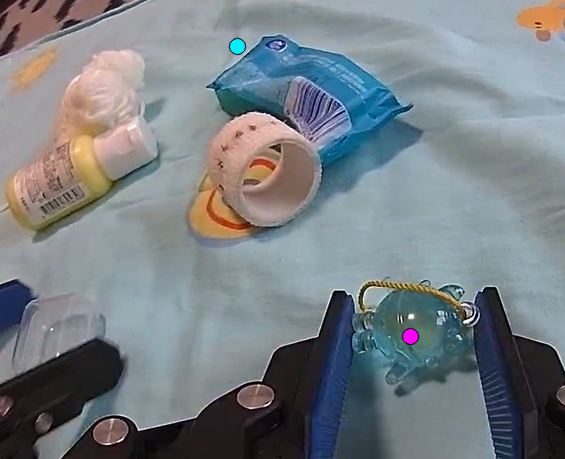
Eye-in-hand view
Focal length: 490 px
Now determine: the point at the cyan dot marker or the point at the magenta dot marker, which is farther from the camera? the point at the cyan dot marker
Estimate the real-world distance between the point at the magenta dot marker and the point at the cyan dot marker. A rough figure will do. 9 inches
